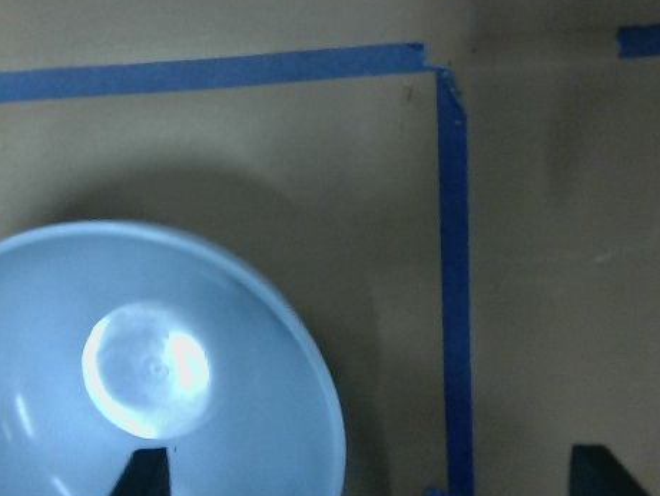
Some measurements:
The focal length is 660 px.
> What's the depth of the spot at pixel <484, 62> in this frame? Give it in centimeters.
It's roughly 21.5 centimeters from the lens.
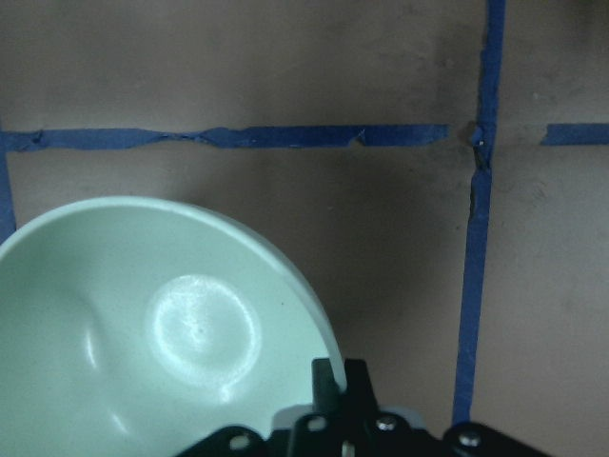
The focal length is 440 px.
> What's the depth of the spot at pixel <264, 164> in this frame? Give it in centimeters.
It's roughly 21.3 centimeters from the lens.
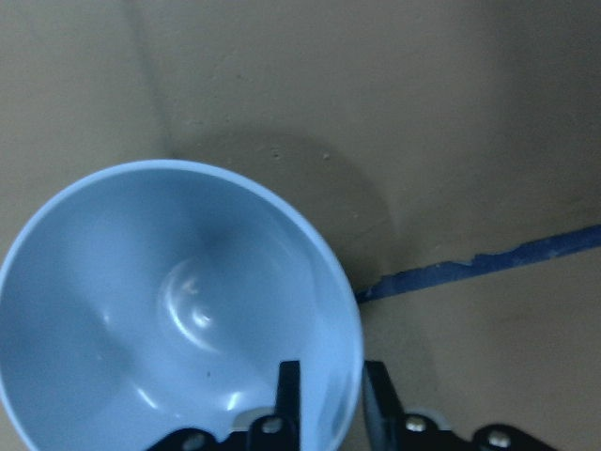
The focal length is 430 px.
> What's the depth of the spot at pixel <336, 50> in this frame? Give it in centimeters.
It's roughly 18.6 centimeters from the lens.
